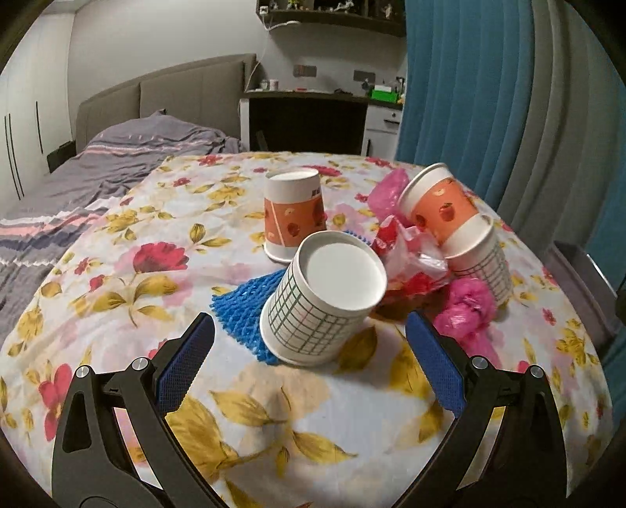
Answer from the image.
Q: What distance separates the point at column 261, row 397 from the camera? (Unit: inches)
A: Close to 5.3 in.
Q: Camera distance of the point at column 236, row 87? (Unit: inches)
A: About 49.3 in from the camera.
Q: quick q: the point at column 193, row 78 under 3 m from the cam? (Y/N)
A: Y
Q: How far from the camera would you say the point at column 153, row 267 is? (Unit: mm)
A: About 220 mm from the camera.
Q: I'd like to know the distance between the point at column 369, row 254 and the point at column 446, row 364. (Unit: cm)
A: Around 7.9 cm, point to point.
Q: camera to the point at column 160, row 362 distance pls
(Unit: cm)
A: I'd say 6.6 cm.
